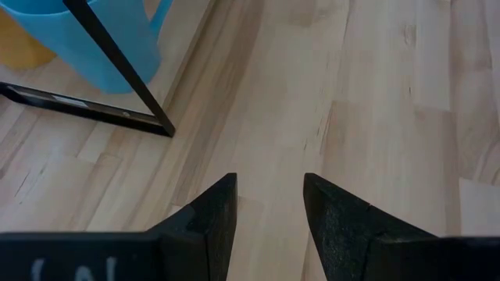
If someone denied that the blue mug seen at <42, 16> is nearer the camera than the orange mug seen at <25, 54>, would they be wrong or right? Wrong.
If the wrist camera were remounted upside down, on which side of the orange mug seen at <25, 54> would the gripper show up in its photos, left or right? Left.
